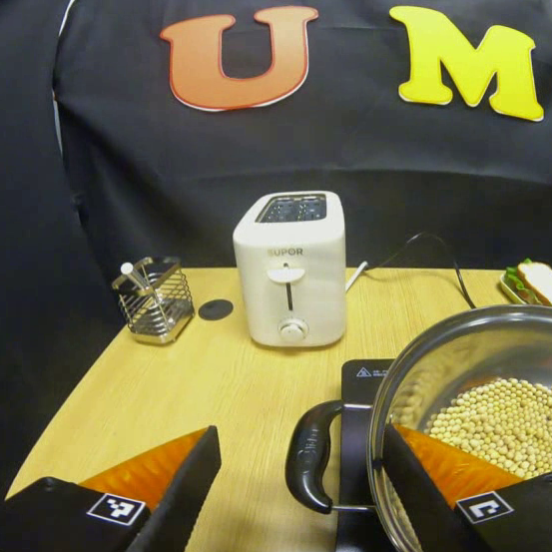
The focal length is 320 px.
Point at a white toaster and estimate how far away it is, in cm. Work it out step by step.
Position in the image: (289, 232)
Edge pixels: (238, 269), (345, 268)
Span in the image = √((345 - 238)² + (269 - 268)²) = 107 px
Physical span ≈ 10.9 cm
Depth = focal length · physical span / span in the image = 320 · 10.9 / 107 = 32.6 cm
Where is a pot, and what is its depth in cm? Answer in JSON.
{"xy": [537, 344], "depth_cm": 21.7}
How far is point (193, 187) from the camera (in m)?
0.535
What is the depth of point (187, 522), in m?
0.081
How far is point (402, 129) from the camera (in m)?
0.484
